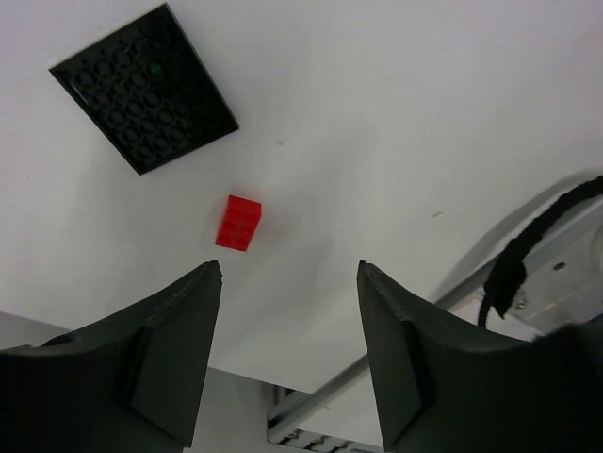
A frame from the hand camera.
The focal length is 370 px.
comparing the red lego at [243, 212] and the black studded plate at [141, 82], the one that's actually smaller is the red lego.
In the image, the black studded plate at [141, 82] is, relative to the red lego at [243, 212], on the left.
Toward the red lego at [243, 212], the black studded plate at [141, 82] must move in the image in this vertical direction: down.
